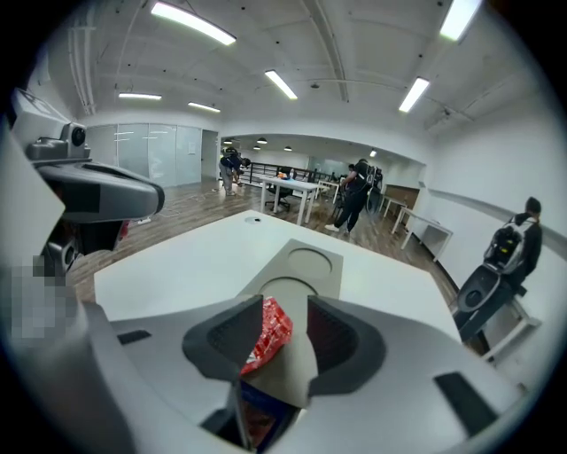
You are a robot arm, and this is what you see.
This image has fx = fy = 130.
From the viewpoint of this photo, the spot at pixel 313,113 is 3.23 metres away.
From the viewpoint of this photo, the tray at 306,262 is 0.22 metres away.
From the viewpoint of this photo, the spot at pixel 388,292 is 0.26 metres away.
